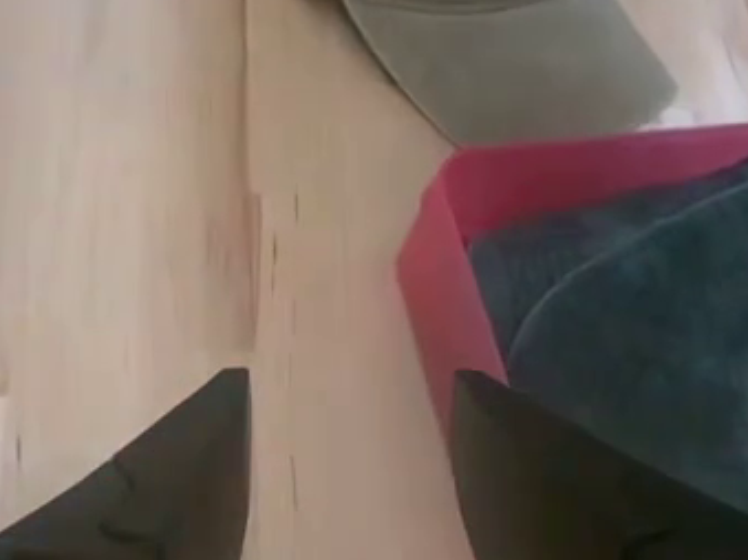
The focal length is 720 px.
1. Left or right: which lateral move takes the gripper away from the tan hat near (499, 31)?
Left
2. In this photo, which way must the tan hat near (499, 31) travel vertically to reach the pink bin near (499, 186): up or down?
Down
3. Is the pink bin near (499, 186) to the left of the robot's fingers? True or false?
False
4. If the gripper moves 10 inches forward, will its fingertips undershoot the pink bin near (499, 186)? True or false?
False
